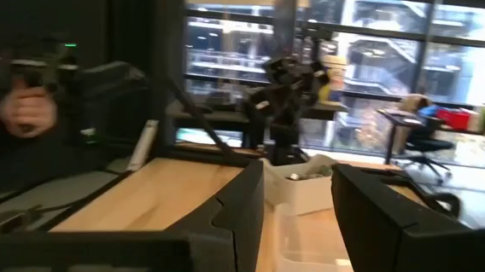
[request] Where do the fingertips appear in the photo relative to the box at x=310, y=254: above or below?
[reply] above
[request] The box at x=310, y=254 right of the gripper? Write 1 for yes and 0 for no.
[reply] 1
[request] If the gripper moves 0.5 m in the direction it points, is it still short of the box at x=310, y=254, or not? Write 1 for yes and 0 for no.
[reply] 0
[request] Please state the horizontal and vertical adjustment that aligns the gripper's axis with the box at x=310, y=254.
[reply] right: 0.046 m, down: 0.303 m
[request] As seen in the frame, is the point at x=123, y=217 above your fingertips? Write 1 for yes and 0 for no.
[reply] 0
